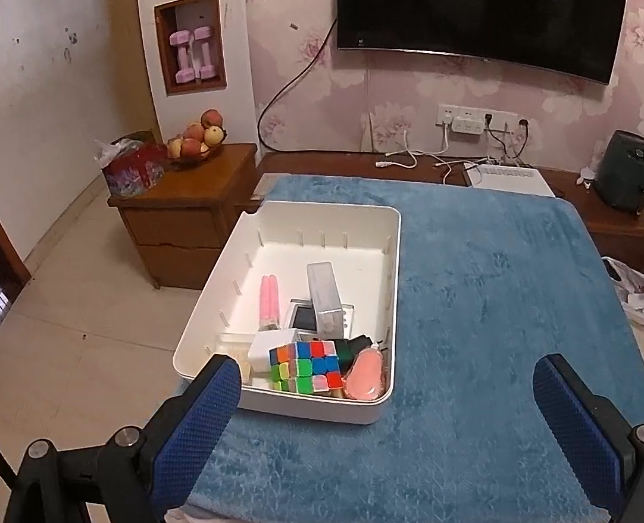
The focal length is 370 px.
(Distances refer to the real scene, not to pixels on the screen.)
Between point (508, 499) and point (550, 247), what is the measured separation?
464 mm

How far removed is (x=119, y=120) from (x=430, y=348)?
2.908 metres

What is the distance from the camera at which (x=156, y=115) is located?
1.400 m

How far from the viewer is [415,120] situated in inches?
53.87

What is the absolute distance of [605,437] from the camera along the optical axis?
0.058 m

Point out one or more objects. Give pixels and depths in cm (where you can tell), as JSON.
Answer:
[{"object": "white bin", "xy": [317, 219], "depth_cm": 58.5}, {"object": "clear case", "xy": [324, 294]}, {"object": "blue cloth", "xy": [502, 332], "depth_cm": 46.3}, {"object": "colour cube", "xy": [306, 363], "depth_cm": 36.0}]

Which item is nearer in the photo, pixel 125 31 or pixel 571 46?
pixel 571 46

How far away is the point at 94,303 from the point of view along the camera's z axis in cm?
153.8

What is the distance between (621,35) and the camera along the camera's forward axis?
0.873m

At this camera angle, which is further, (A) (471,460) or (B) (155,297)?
(B) (155,297)

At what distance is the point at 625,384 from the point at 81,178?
9.649ft

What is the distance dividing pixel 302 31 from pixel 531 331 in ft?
4.217

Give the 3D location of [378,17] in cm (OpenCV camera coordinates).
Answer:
(16.3, -86.0, 106.5)

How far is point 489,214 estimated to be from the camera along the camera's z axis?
661 mm

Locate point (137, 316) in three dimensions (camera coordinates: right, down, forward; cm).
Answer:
(-84.0, 24.2, 147.8)

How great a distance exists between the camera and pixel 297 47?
1.240 m

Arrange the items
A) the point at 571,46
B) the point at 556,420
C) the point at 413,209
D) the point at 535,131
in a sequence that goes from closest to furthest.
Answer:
the point at 556,420
the point at 413,209
the point at 571,46
the point at 535,131

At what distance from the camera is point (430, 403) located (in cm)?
40.3
